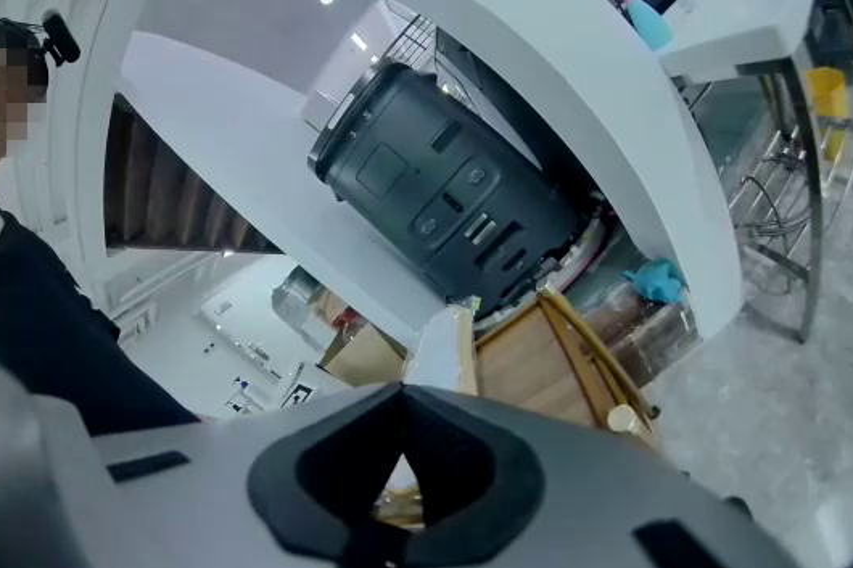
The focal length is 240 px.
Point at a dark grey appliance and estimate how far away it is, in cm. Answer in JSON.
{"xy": [428, 174], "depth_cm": 75.3}
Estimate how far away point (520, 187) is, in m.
0.738
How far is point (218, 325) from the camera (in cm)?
241.6
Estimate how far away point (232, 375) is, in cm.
220.5
